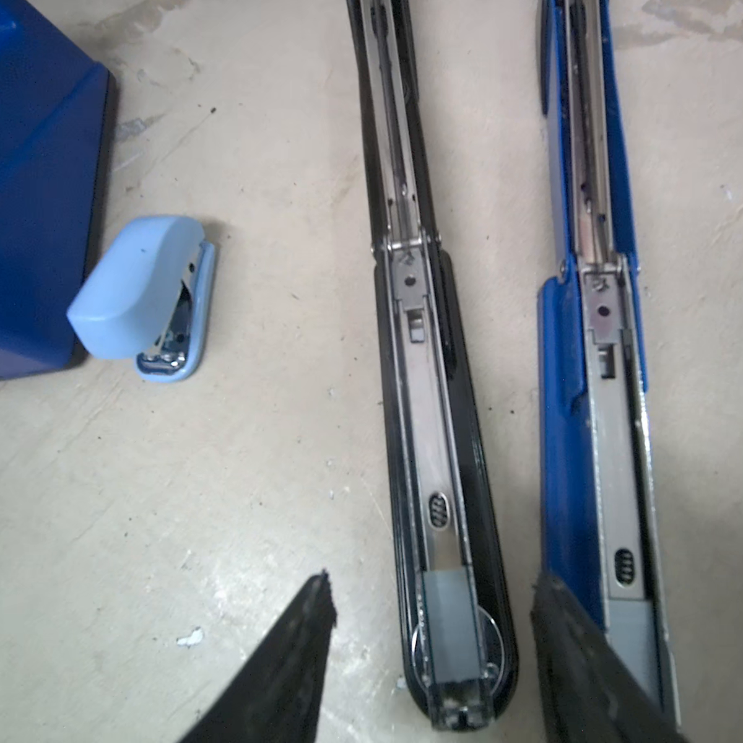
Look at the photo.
### Would the black stapler @ (444, 450) remain out ahead of the end effector after it moves 0.08 m forward?
Nope

### alignment move for the black stapler @ (444, 450)? Measure in metres. A rough figure will do. Number only. Count left and down as positive.
[0.00, -0.01]

